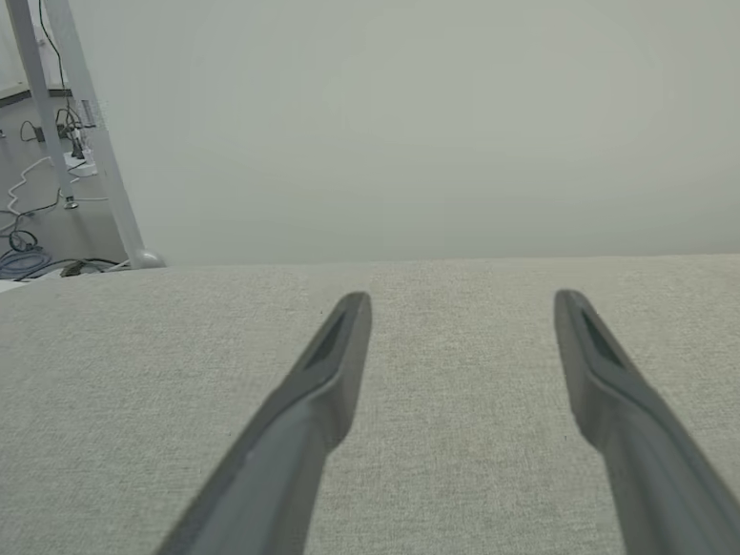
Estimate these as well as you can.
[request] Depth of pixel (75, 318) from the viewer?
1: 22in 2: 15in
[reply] 2
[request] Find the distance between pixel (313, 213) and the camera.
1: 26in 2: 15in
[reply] 1
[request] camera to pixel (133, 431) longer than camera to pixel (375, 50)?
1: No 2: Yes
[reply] 1
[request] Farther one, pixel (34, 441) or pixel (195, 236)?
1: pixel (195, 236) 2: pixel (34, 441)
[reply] 1
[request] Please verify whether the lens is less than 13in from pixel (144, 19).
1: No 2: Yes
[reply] 1
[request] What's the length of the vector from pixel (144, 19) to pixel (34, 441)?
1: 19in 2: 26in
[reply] 1
